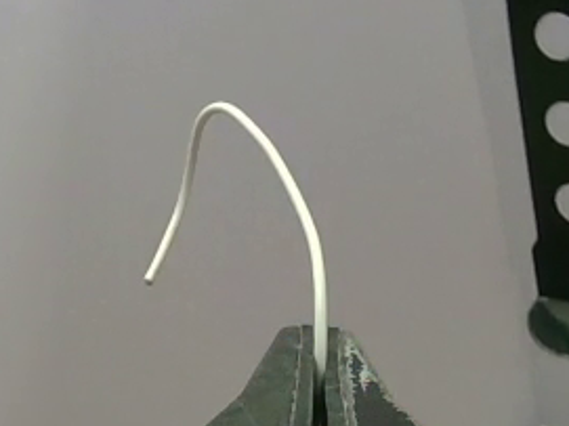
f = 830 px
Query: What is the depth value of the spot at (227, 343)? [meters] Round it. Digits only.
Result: 0.74
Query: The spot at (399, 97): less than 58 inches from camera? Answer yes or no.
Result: Yes.
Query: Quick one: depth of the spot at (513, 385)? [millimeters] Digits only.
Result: 960
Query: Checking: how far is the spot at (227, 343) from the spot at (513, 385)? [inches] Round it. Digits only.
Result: 16
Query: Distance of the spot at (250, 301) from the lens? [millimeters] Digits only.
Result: 748
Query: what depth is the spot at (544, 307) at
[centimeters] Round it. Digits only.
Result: 44
